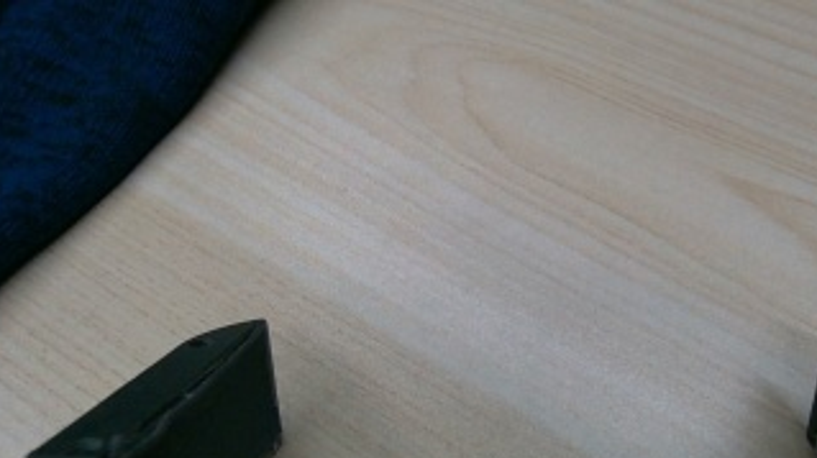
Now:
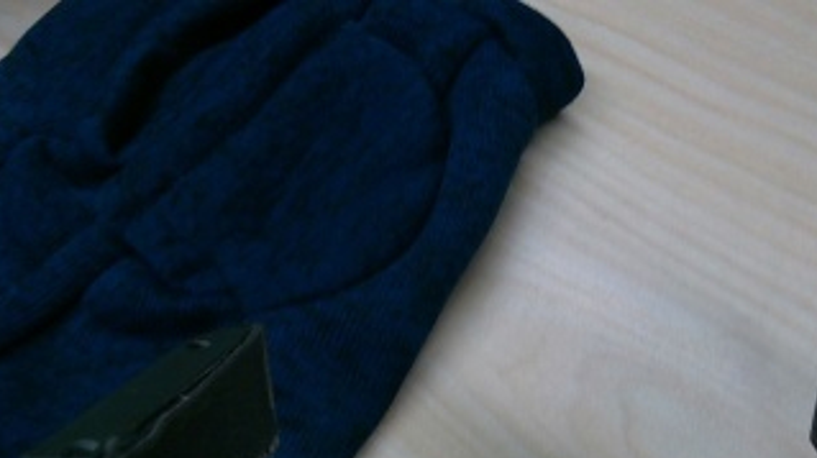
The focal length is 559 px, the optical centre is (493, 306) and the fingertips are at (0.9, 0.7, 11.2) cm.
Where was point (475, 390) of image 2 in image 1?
[295, 82]
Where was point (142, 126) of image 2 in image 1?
out of view
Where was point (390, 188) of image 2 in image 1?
out of view
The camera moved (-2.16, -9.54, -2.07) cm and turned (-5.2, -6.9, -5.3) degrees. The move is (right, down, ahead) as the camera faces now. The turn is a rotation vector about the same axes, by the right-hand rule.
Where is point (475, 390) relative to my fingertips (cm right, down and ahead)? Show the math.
In image 1: (295, 82)
Lens distortion: small
Without the rotation = (295, 82) rotated by (5.2, 6.9, 5.3) degrees = (385, 15)
Parallax in y = 15 - 390 = -375 px
Pixels from centre = 15 - 306 = -291 px
Depth = (focal length * move down - pixels from centre * move ahead) / parallax = (559 * (-9.54) - (-291) * (-2.07)) / (-375) = (-5332.86 - 602.37) / (-375) = -5935.23 / (-375) = 15.8 cm
Right of the camera = (x - centre x) * depth / focal length = (475 - 493) * 15.8 / 559 = -0.5 cm
Down from the camera = (y - centre y) * depth / focal length = (390 - 306) * 15.8 / 559 = 2.4 cm
From the fingertips = (right, down, depth) - fingertips = (-0.5, 2.4, 15.8) - (0.9, 0.7, 11.2) = (-1.4, 1.7, 4.6) cm
Is that point where the fingertips would close? no
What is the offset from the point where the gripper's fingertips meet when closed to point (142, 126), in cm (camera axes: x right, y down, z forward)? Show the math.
In image 1: out of view, so can't triangulate
Estimated depth: about 19.0 cm
Right of the camera: about -12.1 cm
Down from the camera: about -6.2 cm
From the fingertips = (right, down, depth) - fingertips = (-12.1, -6.2, 19.0) - (0.9, 0.7, 11.2) = (-13.0, -6.9, 7.8) cm
Is that point where the fingertips would close? no
